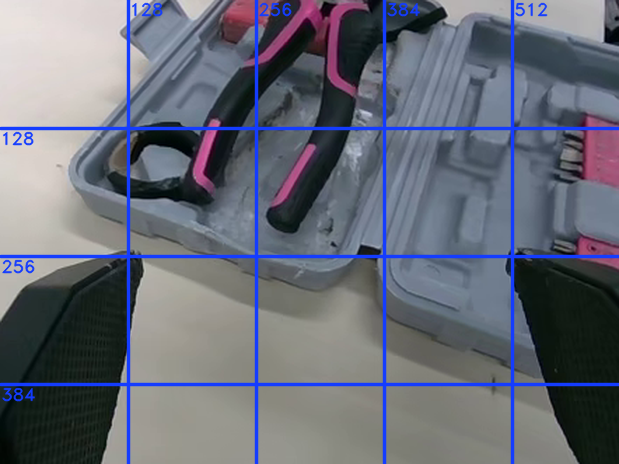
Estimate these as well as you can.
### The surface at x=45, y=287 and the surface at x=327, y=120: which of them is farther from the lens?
the surface at x=327, y=120

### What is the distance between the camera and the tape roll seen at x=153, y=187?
approx. 21.1 cm

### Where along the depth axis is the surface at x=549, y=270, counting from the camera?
approx. 9.1 cm

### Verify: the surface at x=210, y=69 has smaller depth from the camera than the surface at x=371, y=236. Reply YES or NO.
NO

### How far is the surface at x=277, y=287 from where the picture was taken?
approx. 20.9 cm

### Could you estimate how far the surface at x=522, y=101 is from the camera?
approx. 26.3 cm

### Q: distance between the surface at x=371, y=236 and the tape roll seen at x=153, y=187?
approx. 8.6 cm

